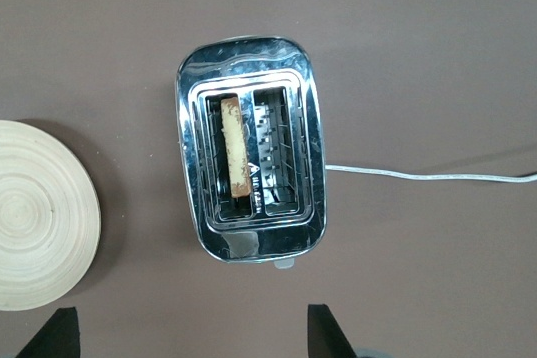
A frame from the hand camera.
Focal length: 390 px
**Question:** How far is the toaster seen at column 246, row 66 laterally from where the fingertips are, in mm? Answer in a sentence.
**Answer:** I need to move sideways to line up with the toaster seen at column 246, row 66, and the move is 42 mm right.

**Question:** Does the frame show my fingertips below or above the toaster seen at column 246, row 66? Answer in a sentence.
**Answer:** The fingertips appear below the toaster seen at column 246, row 66 in the frame.

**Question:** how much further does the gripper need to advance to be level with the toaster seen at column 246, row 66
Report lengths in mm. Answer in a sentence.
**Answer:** The along-axis distance from the fingertips to the toaster seen at column 246, row 66 works out to 265 mm.

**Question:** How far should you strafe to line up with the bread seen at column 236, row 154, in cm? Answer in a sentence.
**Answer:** The left/right displacement of the bread seen at column 236, row 154 relative to the tool tip is 3.3 cm right.

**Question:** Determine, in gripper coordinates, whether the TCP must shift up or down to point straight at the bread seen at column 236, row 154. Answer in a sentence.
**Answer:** In the end effector's frame, pointing straight at the bread seen at column 236, row 154 requires the gripper to move up.

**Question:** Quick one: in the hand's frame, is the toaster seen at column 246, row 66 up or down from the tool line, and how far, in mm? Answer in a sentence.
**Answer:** In gripper coordinates, the vertical correction needed to align with the toaster seen at column 246, row 66 is 142 mm up.

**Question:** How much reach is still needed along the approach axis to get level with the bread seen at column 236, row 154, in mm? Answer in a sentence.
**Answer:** Moving straight along its axis, the tool tip reaches the level of the bread seen at column 236, row 154 after 280 mm.

